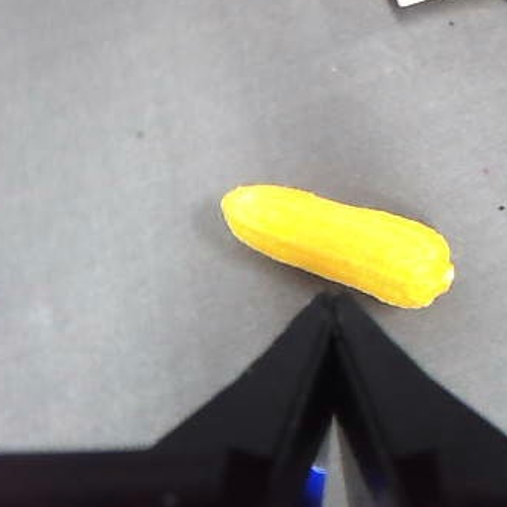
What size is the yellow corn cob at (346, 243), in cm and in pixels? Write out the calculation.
Physical span: about 13.2 cm
Opposite edges: (222, 202), (451, 278)
Span in pixels = sqrt((451 - 222)^2 + (278 - 202)^2) = 241 px
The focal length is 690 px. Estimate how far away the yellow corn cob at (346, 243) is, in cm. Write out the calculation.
Distance = focal length * physical span / span in pixels = 690 * 13.2 / 241 = 37.8 cm
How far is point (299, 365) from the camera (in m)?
0.099
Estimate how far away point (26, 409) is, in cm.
37.5
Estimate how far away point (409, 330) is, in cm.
36.9
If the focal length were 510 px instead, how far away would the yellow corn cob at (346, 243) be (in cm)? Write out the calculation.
Distance = focal length * physical span / span in pixels = 510 * 13.2 / 241 = 27.9 cm
